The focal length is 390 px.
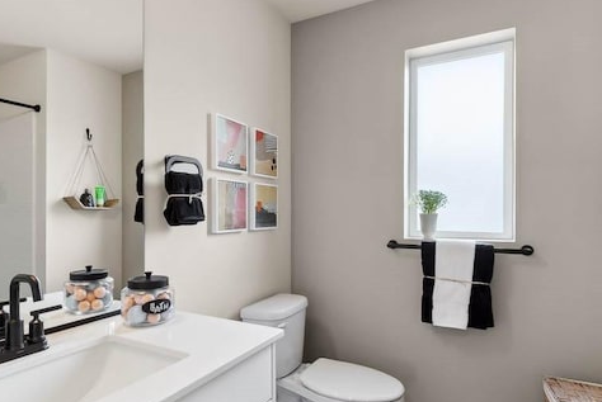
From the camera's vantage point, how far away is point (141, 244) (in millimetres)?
1378

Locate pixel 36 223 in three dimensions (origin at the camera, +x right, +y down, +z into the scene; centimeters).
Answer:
(-75, 7, 106)

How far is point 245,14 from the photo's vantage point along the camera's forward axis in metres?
1.99

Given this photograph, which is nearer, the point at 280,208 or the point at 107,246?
the point at 107,246

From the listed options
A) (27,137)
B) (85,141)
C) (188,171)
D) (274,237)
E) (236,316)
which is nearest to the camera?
(27,137)

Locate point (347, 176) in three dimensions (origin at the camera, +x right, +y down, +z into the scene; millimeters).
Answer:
(258, -138, 2273)

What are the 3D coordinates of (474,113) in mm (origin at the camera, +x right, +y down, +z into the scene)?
(894, -456, 2132)

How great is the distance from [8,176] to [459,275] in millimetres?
1849

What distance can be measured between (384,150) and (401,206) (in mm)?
317

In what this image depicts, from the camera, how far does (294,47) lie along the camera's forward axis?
8.03 feet

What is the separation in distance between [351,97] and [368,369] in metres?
1.45

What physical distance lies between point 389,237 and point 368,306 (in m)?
0.40

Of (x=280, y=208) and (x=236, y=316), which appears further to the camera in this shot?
(x=280, y=208)

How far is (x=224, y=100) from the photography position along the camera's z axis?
5.98 ft

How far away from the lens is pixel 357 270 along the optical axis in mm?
2240

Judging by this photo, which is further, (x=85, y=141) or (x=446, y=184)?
(x=446, y=184)

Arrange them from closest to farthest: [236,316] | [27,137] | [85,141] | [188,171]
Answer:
[27,137]
[85,141]
[188,171]
[236,316]

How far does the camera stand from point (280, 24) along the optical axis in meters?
2.33

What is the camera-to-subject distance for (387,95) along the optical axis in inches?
85.6

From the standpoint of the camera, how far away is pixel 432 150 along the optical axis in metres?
2.22

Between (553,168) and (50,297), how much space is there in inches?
81.3

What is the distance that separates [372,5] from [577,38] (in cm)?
97

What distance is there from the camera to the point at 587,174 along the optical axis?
1.82 m
